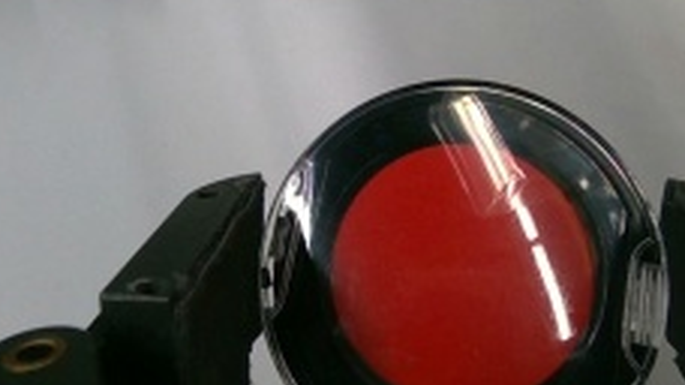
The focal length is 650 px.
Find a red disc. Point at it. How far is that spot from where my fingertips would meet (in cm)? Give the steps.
Where the fingertips would meet: pixel (446, 221), depth ≈ 11.2 cm
Red disc: pixel (461, 269), depth ≈ 8.3 cm
Forward = object depth − fingertip depth = 8.3 − 11.2 = -2.9 cm
Right of the fingertips ≈ 0.0 cm
Down from the fingertips ≈ 0.4 cm
Distance = √(forward² + right² + down²) = √((-2.9)² + 0.0² + 0.4²) = 2.9 cm
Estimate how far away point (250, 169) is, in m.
0.217
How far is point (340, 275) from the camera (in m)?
0.083
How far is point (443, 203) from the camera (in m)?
0.085
